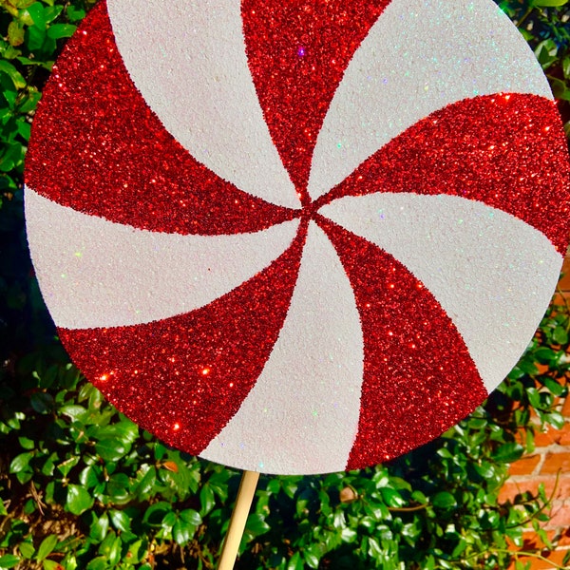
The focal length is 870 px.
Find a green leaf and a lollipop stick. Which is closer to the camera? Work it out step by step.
Green leaf: pixel (111, 449), depth ≈ 64.2 cm
Lollipop stick: pixel (238, 520), depth ≈ 53.4 cm
Depths: 53.4 < 64.2
Answer: lollipop stick
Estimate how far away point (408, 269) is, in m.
0.481
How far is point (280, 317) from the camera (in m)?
0.478
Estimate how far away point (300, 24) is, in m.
0.457
